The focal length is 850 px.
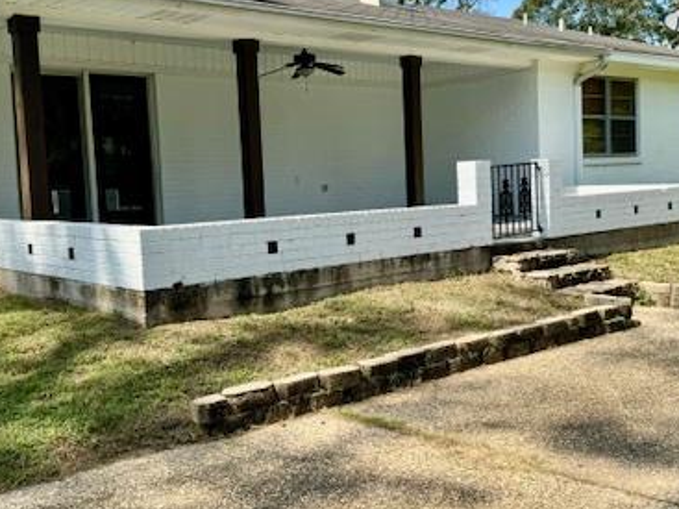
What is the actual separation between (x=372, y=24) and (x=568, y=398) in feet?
18.8

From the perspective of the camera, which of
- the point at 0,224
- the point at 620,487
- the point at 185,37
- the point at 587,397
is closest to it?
the point at 620,487

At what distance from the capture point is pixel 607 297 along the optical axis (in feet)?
24.2

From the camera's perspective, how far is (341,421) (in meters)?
4.66

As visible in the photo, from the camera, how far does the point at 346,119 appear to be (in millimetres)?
13003

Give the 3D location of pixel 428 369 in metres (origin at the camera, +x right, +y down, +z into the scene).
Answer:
(0.57, 0.73, 5.47)

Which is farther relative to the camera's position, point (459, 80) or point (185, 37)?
point (459, 80)

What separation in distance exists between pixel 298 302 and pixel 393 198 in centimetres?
682

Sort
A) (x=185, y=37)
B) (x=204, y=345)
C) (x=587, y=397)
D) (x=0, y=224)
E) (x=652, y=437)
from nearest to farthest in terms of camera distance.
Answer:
(x=652, y=437) → (x=587, y=397) → (x=204, y=345) → (x=0, y=224) → (x=185, y=37)

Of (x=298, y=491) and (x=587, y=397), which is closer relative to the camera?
(x=298, y=491)

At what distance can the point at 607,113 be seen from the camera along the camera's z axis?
13925mm

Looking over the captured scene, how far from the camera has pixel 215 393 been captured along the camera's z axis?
4.92 m

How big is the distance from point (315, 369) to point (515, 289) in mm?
3194

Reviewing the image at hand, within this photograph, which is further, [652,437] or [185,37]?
[185,37]

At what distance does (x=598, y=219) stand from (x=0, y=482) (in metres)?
8.01

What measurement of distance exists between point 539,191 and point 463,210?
1.37 meters

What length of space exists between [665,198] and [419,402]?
743 cm

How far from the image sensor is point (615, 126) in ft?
46.3

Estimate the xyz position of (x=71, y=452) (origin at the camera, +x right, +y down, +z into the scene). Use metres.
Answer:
(-1.31, 0.96, 4.17)

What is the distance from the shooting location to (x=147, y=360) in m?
5.56

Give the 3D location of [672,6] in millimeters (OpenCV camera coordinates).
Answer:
(10627, -7915, 26741)

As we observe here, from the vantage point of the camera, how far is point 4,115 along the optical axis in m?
9.75

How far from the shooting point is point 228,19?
27.7ft
